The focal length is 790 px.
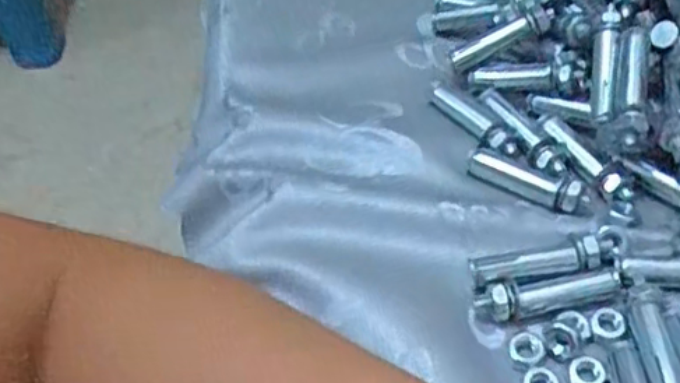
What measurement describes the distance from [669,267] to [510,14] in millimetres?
146

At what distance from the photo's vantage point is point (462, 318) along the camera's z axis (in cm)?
29.9

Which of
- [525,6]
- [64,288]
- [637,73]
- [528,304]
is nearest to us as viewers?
[64,288]

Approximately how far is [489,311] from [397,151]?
0.299 feet

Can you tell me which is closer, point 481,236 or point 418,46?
point 481,236

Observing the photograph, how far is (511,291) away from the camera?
0.292 metres

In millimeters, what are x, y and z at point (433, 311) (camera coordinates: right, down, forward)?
(36, 46, 302)

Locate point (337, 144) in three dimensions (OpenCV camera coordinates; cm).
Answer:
(-0.1, -2.1, 35.5)

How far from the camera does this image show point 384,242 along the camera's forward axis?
317 millimetres

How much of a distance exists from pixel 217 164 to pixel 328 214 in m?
0.062

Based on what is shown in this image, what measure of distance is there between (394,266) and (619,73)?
12.6cm

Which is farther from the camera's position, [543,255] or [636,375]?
[543,255]

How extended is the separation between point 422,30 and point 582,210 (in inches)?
5.42

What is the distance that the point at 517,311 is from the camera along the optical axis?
29.2 centimetres

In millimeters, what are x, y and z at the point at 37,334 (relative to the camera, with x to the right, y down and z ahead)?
(-96, 45, 254)

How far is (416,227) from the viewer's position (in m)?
0.321

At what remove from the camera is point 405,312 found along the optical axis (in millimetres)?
305

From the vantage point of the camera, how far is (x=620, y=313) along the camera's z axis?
0.948ft

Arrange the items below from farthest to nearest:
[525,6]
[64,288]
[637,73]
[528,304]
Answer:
[525,6], [637,73], [528,304], [64,288]

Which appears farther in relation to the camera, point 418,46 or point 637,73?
point 418,46

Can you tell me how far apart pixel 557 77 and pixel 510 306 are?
0.383 ft

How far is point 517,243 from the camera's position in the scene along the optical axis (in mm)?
309

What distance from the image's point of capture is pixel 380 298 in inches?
12.09
